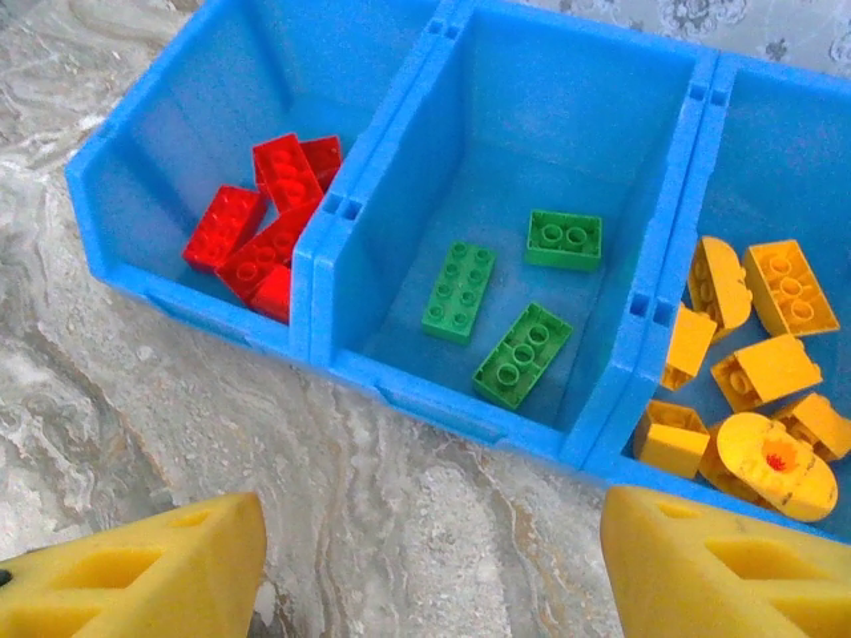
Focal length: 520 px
1. Rotating the picture 90 degrees counterclockwise, which would sit farther left, the red lego located at x=234, y=213 or the smaller green brick located at x=450, y=313?
the red lego
2. If a scanner bar swept this photo starting at its right side, which would it pass over sooner, the red lego located at x=234, y=213 or the smaller green brick located at x=450, y=313?
the smaller green brick
3. If you cut out the red lego located at x=234, y=213 and the smaller green brick located at x=450, y=313 and pasted them in a row reversing their left-to-right order, which would be leftmost, the smaller green brick located at x=450, y=313 or the red lego located at x=234, y=213?
the smaller green brick
